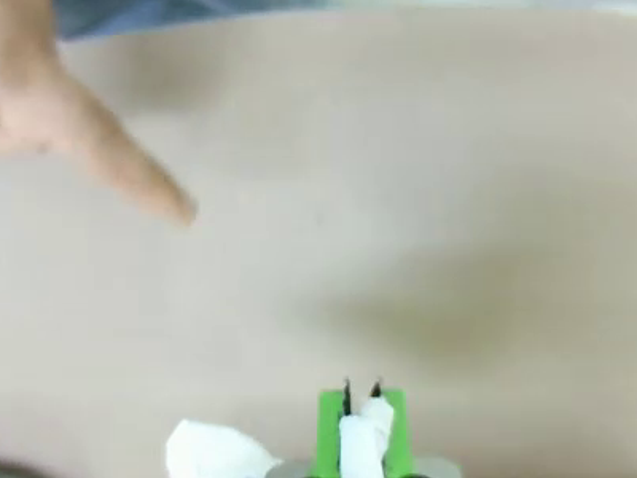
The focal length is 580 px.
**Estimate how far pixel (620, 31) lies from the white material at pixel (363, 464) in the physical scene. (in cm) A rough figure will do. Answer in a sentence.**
The estimated distance from pixel (620, 31) to the white material at pixel (363, 464) is 22 centimetres.

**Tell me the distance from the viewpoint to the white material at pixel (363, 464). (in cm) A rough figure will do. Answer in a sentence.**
Relative to the camera, the white material at pixel (363, 464) sits at a depth of 12 centimetres.

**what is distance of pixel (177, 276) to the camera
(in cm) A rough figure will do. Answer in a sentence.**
The distance from the camera to pixel (177, 276) is 29 centimetres.

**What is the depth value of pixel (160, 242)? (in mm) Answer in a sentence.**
Relative to the camera, pixel (160, 242) sits at a depth of 290 millimetres.

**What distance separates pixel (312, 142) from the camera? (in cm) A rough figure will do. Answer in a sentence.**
Pixel (312, 142) lies at roughly 27 centimetres from the camera.

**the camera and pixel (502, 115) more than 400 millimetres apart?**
no

